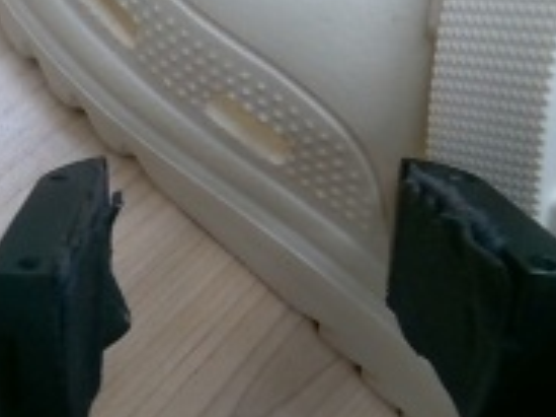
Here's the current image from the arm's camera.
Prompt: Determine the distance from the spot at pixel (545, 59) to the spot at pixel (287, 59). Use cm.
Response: 4.1 cm.

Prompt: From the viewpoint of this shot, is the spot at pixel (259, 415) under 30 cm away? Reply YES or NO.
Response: YES.

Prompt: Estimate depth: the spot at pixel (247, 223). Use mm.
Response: 144 mm.

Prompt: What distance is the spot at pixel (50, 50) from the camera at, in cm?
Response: 13.8 cm.

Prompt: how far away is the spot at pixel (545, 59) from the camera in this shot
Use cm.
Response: 9.2 cm.

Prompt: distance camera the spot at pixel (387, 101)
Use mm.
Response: 111 mm.

